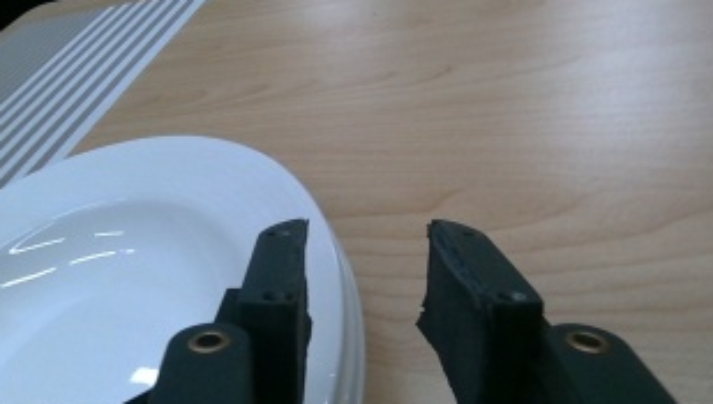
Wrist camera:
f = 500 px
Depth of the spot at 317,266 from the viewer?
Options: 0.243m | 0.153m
0.153m
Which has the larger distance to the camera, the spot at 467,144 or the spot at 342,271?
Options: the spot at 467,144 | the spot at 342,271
the spot at 467,144
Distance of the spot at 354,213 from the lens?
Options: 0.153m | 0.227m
0.227m
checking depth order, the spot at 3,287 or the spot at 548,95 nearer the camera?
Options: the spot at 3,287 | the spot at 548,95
the spot at 3,287
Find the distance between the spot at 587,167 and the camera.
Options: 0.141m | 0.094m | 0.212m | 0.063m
0.212m
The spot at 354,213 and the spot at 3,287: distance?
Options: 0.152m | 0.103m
0.152m
